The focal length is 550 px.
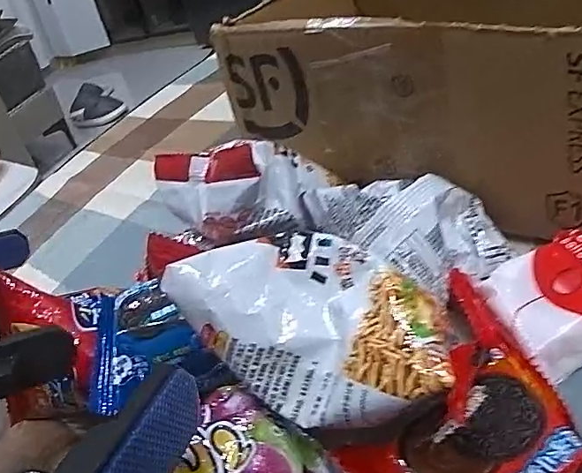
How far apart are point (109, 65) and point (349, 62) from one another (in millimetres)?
3831

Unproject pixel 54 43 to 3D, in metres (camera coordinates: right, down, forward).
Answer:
(-2.049, -1.537, 4.020)

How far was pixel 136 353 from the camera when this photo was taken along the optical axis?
20.2cm

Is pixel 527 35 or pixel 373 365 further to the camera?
pixel 527 35

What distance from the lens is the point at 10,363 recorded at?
5.99 inches

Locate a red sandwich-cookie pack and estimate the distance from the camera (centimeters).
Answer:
(472, 459), 16.5 centimeters

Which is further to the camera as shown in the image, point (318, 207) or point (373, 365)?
point (318, 207)

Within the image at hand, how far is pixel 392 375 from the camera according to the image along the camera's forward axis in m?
0.156

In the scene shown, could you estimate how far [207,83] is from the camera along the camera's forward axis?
0.654 m

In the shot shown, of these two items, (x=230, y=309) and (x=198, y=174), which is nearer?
(x=230, y=309)

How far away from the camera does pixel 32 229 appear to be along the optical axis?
500 millimetres

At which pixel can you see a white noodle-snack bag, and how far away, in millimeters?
(323, 327), 174 millimeters

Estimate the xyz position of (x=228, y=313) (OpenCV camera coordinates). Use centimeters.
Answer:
(-2.1, 2.5, 17.9)

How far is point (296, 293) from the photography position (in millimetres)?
181

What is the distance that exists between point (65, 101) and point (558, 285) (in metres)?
3.549

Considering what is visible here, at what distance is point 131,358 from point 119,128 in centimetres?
48.8

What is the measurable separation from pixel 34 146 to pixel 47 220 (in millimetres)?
1961

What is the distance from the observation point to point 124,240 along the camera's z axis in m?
0.420

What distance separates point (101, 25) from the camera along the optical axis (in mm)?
3729
